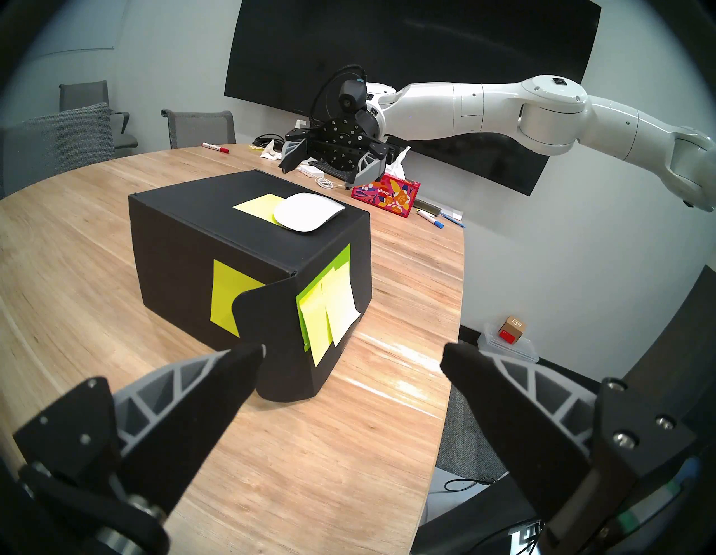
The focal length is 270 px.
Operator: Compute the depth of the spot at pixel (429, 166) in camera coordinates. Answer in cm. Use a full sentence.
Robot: Relative to the camera, the spot at pixel (429, 166) sits at a depth of 131.8 cm.
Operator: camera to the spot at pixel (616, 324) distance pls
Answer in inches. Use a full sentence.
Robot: The estimated depth of the spot at pixel (616, 324) from the camera is 53.7 in.
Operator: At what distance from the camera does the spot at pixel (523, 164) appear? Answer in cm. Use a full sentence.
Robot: In this image, the depth of the spot at pixel (523, 164) is roughly 109.4 cm.
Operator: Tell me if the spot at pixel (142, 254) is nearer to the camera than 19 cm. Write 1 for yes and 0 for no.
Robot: 0
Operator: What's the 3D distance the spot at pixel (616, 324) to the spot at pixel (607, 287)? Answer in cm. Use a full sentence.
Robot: The vector from the spot at pixel (616, 324) to the spot at pixel (607, 287) has a length of 29.1 cm.
